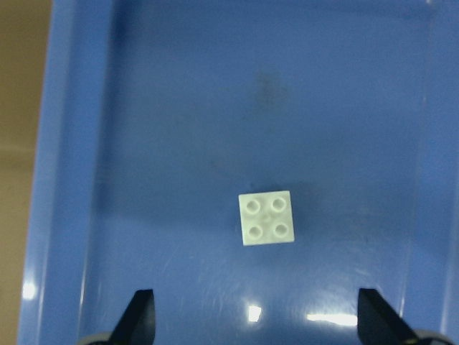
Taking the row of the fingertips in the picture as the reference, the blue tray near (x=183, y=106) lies above it.
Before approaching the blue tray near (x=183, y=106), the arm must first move 4.5 centimeters left and 9.6 centimeters up.
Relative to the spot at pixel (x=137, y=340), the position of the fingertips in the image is higher.
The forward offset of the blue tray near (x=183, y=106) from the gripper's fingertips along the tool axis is 7.8 centimeters.
